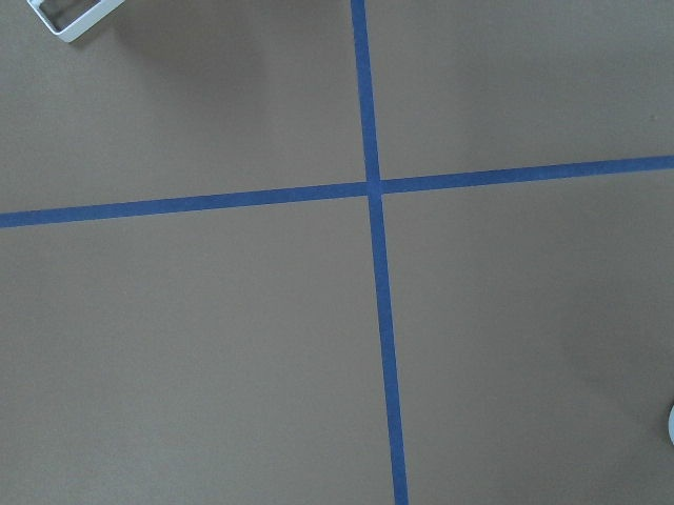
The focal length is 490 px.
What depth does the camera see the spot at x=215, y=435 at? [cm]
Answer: 35.6
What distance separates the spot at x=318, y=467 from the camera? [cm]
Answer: 35.8
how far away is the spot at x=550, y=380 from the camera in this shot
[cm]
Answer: 35.8
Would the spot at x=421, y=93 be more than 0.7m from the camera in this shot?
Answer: No.
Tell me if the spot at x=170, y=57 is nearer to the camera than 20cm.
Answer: No.
